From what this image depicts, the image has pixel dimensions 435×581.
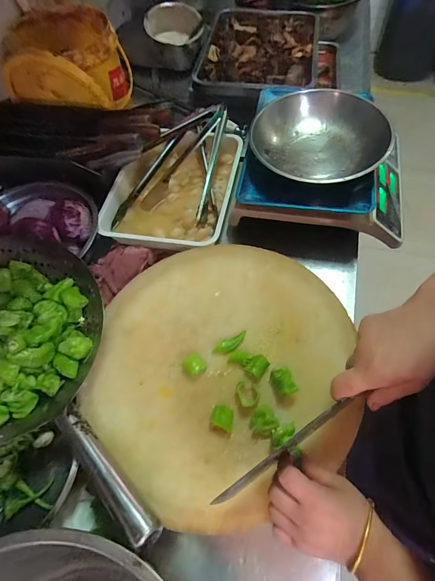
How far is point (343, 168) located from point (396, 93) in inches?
68.82

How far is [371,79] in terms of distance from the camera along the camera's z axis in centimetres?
197.5

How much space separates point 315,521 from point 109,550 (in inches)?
8.18

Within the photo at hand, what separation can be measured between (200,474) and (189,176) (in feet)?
1.876

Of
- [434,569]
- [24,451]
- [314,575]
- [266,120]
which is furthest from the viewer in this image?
[266,120]

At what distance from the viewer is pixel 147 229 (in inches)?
26.29

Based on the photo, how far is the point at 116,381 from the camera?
488 mm

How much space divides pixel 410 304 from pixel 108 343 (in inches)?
16.43

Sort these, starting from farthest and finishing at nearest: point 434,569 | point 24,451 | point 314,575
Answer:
point 24,451
point 314,575
point 434,569

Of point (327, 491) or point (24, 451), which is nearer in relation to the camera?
point (327, 491)

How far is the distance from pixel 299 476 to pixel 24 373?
38.2cm

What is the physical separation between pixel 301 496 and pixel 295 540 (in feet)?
0.162

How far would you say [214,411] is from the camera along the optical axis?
0.442 metres

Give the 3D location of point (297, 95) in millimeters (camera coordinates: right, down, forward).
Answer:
(155, -369, 607)

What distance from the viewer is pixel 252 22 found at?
864mm

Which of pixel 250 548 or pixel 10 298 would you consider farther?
pixel 10 298

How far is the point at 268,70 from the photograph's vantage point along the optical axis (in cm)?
77.2

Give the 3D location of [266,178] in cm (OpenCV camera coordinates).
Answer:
(9.5, -20.4, 59.1)

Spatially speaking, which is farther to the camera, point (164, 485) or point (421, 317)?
point (164, 485)

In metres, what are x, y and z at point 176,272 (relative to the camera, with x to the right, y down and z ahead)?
(-0.064, -0.029, 0.559)

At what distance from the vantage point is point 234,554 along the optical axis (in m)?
0.418

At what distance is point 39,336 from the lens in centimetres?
47.3

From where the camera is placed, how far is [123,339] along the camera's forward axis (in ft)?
1.686
